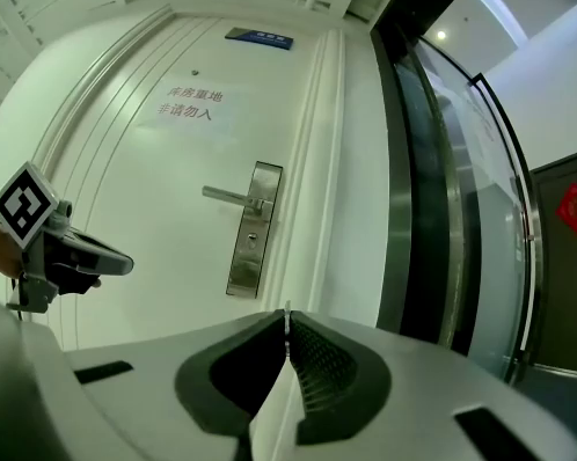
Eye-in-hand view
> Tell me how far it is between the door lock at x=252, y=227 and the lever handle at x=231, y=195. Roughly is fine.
About 9 cm, straight-line.
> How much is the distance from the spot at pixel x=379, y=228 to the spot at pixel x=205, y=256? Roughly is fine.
Straight line: 45 cm.
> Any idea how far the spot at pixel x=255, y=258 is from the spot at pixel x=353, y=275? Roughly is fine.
I'd say 24 cm.
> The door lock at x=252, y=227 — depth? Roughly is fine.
40 cm, roughly.
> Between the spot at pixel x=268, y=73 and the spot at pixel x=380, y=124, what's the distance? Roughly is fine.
The distance is about 44 cm.
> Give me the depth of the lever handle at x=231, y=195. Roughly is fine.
The lever handle at x=231, y=195 sits about 35 cm away.
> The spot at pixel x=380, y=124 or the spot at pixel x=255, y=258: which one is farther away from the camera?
The spot at pixel x=380, y=124 sits farther back.
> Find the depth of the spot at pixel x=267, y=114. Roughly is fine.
I'd estimate 47 cm.
